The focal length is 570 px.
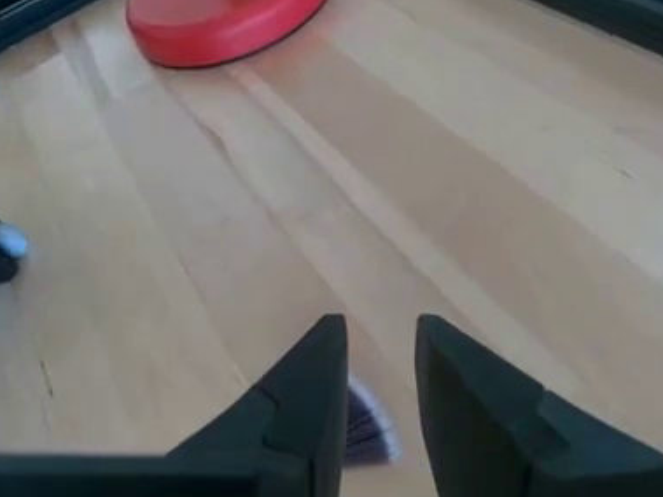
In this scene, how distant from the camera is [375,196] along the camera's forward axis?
26.0 centimetres

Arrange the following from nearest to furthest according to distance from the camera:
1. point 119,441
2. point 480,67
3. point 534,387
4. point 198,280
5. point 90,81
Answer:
point 534,387
point 119,441
point 198,280
point 480,67
point 90,81

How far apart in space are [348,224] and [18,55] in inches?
14.45

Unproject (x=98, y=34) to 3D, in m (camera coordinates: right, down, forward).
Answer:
(-0.183, -0.168, 0.449)

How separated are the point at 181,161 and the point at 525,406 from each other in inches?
10.83

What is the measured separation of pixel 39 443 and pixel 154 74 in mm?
255

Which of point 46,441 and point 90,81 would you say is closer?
point 46,441

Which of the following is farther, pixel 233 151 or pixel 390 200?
pixel 233 151

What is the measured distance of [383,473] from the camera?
0.179 m

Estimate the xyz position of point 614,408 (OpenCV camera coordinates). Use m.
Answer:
(0.087, 0.049, 0.174)

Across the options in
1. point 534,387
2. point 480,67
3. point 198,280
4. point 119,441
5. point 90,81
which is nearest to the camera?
point 534,387

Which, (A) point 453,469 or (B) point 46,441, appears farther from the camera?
(B) point 46,441

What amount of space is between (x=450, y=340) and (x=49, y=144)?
344 millimetres

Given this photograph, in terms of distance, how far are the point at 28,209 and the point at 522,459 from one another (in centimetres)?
32.6

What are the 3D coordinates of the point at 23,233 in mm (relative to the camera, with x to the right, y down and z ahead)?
(-167, -8, 309)

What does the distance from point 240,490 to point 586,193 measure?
228 mm

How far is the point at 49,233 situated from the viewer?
0.303m

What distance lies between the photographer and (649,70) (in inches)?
10.58

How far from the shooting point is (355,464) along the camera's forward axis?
183 mm

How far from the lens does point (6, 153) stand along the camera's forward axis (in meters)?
0.369

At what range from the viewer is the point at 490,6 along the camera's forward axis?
1.109 feet

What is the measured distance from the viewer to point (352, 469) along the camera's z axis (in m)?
0.182

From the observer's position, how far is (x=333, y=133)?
297 mm
